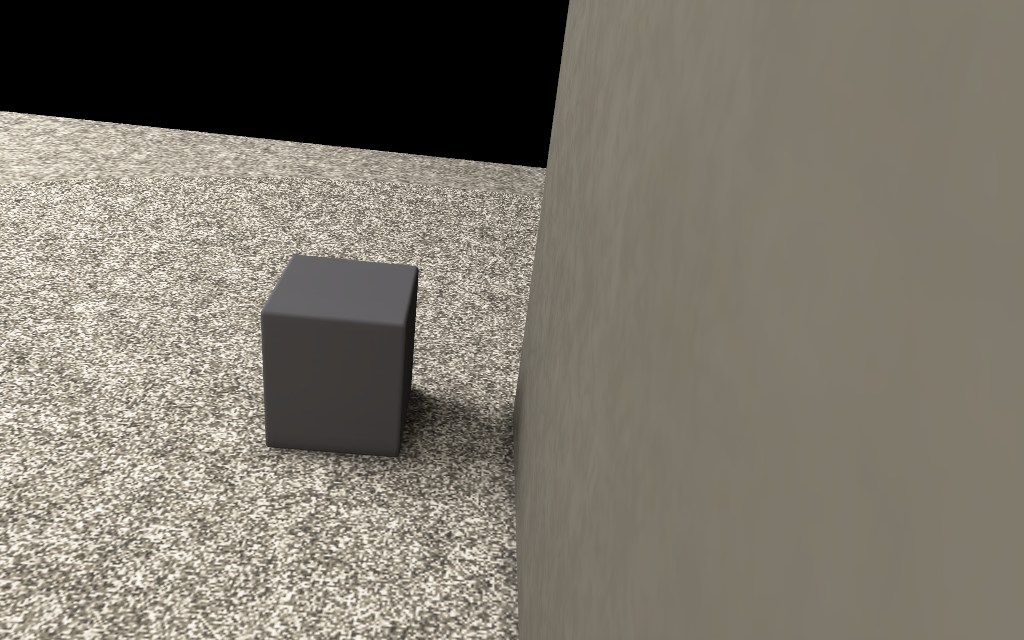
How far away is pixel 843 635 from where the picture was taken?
241 millimetres

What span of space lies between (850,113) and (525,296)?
6.000ft

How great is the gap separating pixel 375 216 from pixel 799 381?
89.52 inches

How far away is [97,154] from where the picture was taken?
2685 mm

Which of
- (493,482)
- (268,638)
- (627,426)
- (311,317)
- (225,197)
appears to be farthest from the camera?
(225,197)

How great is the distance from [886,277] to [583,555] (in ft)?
1.637

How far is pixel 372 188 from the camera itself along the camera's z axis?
106.06 inches

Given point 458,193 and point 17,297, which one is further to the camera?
point 458,193

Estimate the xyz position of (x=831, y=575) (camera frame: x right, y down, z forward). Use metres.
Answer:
(0.101, 0.081, 0.252)

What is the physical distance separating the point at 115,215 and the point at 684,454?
2.234 m

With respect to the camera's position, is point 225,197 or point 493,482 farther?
point 225,197

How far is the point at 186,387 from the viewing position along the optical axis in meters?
1.567

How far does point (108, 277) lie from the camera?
6.331 feet

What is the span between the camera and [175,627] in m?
1.078

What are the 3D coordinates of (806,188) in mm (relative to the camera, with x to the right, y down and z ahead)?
(110, -49, 298)

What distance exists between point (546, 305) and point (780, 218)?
2.772 feet

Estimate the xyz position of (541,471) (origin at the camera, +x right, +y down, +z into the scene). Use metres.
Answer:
(0.038, 0.197, 1.037)

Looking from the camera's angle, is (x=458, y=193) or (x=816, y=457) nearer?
(x=816, y=457)

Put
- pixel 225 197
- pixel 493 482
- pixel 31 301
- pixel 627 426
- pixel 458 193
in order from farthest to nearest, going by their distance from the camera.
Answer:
pixel 458 193, pixel 225 197, pixel 31 301, pixel 493 482, pixel 627 426

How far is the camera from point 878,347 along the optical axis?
0.236 metres

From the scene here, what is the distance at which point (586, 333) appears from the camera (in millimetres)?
777

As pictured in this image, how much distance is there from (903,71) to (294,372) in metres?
1.230

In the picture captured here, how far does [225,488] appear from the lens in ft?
4.356
